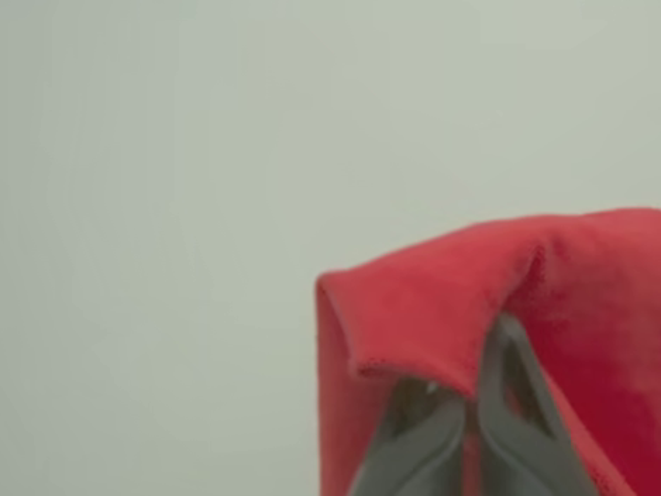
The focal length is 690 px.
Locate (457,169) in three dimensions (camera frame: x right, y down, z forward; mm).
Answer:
(96, -60, 525)

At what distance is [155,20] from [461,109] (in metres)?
0.222

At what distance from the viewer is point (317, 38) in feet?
1.582

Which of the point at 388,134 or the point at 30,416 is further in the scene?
the point at 388,134

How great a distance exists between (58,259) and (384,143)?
0.219 meters

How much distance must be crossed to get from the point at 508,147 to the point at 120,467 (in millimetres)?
352

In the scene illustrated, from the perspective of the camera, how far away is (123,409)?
0.437 meters

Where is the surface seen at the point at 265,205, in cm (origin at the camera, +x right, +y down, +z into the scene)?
(-4.1, -2.8, 46.9)

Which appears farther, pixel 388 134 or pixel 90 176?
pixel 388 134

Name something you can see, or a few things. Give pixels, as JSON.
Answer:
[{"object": "red cloth", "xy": [649, 424]}]

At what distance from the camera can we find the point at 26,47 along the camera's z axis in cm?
41.7

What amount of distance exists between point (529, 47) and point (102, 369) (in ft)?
1.292

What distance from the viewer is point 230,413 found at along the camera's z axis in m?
0.460

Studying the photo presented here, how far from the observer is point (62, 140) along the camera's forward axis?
424 mm

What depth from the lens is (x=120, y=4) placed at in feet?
1.427

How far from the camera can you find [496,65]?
53.9 centimetres

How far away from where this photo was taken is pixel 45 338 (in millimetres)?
421
